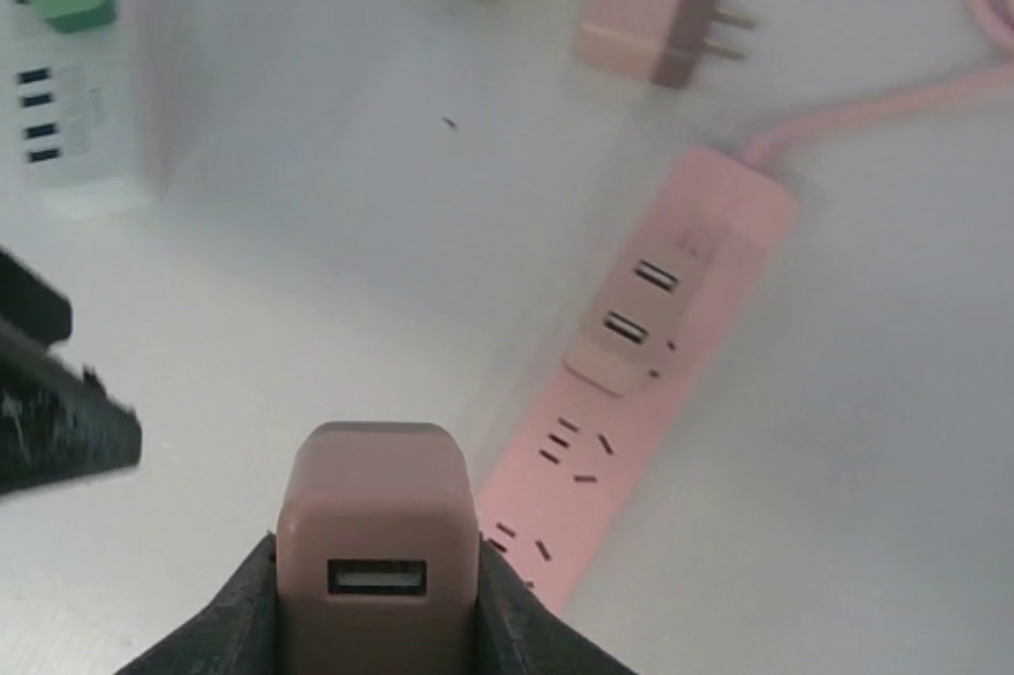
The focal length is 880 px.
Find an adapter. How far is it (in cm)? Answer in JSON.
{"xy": [378, 513], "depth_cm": 11.1}
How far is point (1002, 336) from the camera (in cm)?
31.9
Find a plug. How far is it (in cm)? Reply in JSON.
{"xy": [649, 15], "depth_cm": 31.3}
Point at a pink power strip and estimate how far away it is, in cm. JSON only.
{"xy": [720, 218], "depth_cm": 30.3}
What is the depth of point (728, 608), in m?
0.321
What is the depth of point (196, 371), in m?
0.345
